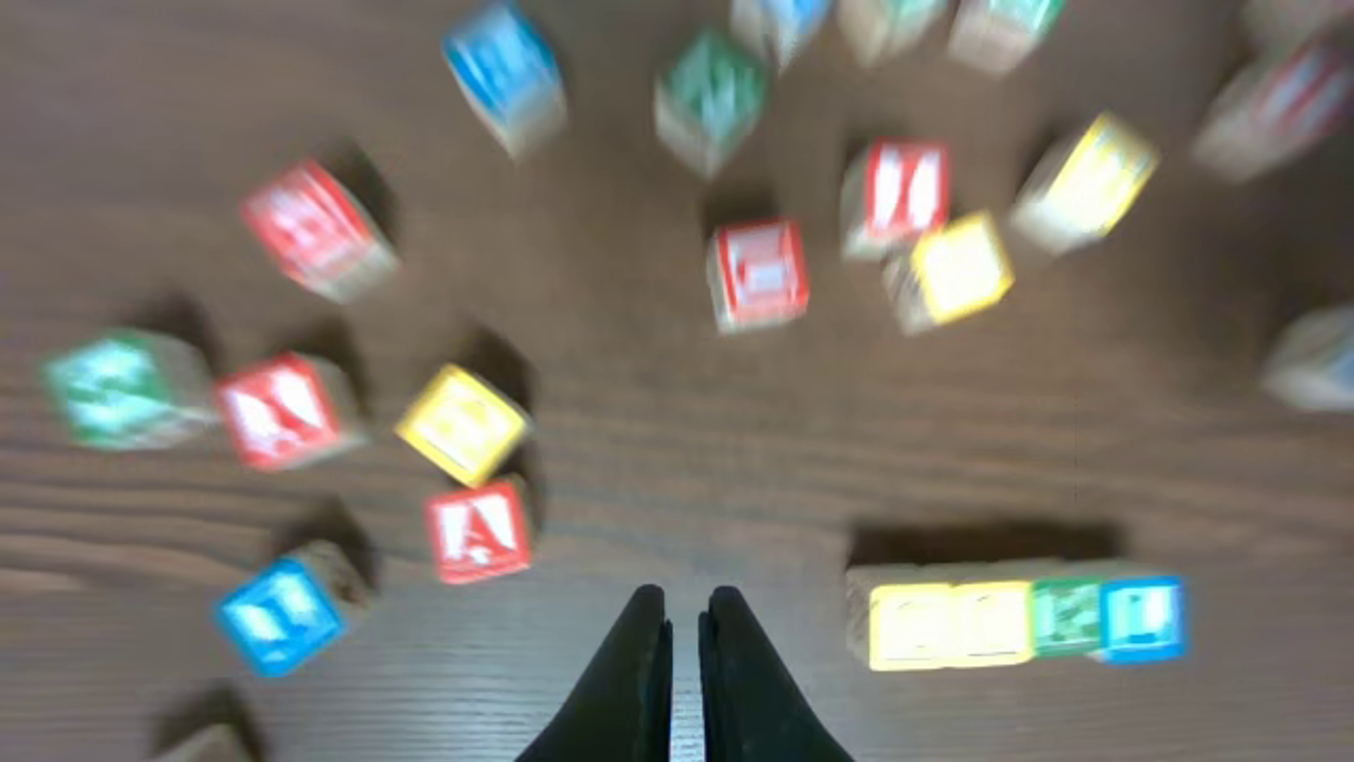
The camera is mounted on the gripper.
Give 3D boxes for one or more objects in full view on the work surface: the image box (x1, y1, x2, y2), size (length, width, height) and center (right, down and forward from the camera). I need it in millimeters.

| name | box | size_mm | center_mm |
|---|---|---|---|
| green letter block | [47, 330, 216, 449] | [37, 37, 31] | [-186, 4, 241] |
| green letter block | [656, 30, 768, 178] | [39, 36, 31] | [13, -103, 265] |
| yellow letter block | [884, 212, 1013, 334] | [39, 34, 31] | [103, -41, 271] |
| yellow letter block | [1049, 114, 1157, 235] | [73, 34, 31] | [176, -88, 280] |

